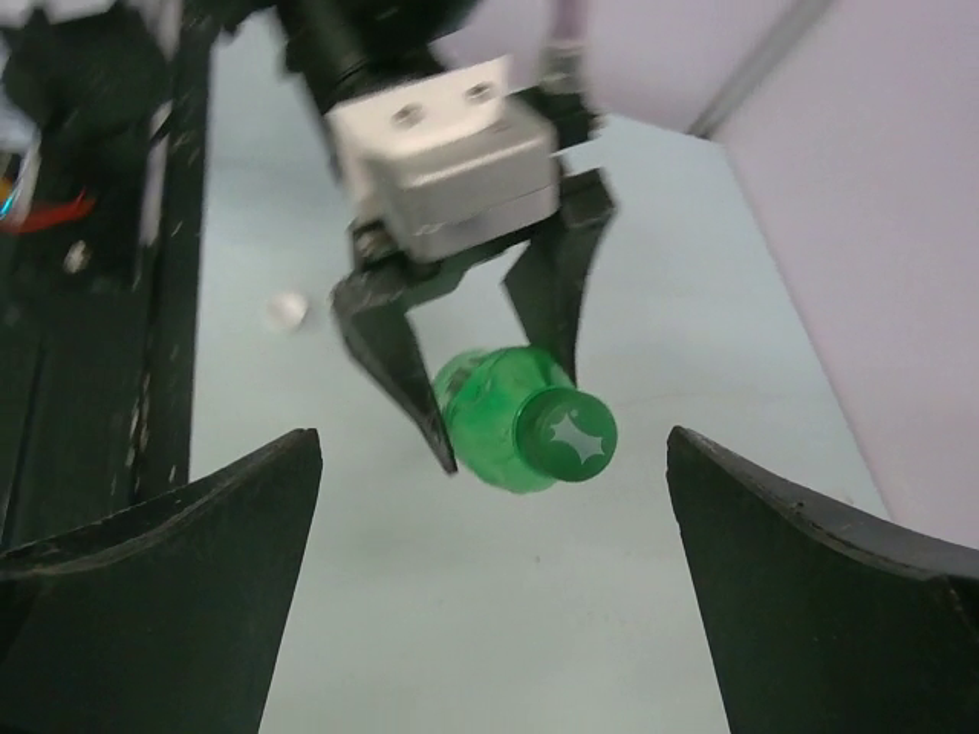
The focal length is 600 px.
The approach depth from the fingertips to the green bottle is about 3.0 centimetres.
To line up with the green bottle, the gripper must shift right.
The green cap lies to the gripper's right.
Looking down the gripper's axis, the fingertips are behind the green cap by 2.3 centimetres.
